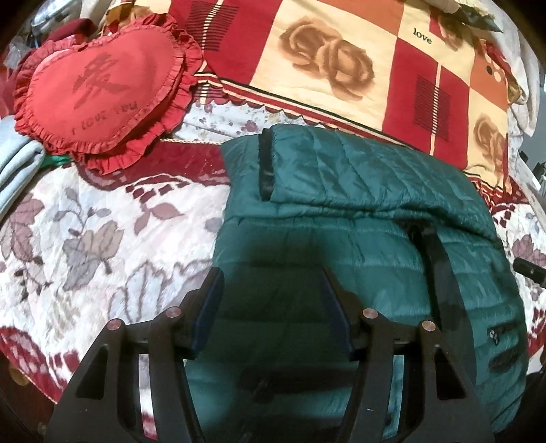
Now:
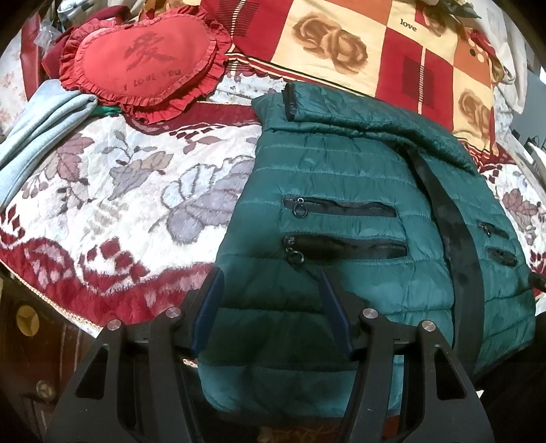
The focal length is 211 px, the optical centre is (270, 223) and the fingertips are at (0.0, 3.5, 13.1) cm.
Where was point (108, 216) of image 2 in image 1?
[64, 318]
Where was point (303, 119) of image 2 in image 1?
[283, 201]
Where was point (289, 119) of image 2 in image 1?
[263, 197]
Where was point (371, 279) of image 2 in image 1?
out of view
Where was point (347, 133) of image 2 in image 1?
[347, 216]
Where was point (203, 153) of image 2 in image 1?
[155, 238]
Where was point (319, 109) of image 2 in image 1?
[308, 187]
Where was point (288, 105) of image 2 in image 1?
[263, 172]
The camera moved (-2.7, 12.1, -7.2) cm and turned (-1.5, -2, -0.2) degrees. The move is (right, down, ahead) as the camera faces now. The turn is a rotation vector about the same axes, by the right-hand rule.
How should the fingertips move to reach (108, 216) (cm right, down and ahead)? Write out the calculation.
Same point in image 1: (64, 318)
Lens distortion: too large to triangulate
Estimated depth ≈ 22.6 cm
Right of the camera ≈ -22.1 cm
Down from the camera ≈ -0.9 cm
From the fingertips = (right, down, depth) − fingertips = (-22.1, -0.9, 22.6) − (0.0, 3.5, 13.1) = (-22.1, -4.4, 9.5) cm
Is that point where the fingertips would close? no
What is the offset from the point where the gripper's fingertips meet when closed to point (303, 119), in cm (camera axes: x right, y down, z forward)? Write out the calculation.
Same point in image 1: (283, 201)
Lens distortion: too large to triangulate
Estimated depth ≈ 26.9 cm
Right of the camera ≈ 4.6 cm
Down from the camera ≈ -14.7 cm
From the fingertips = (right, down, depth) − fingertips = (4.6, -14.7, 26.9) − (0.0, 3.5, 13.1) = (4.6, -18.2, 13.8) cm
Is that point where the fingertips would close? no
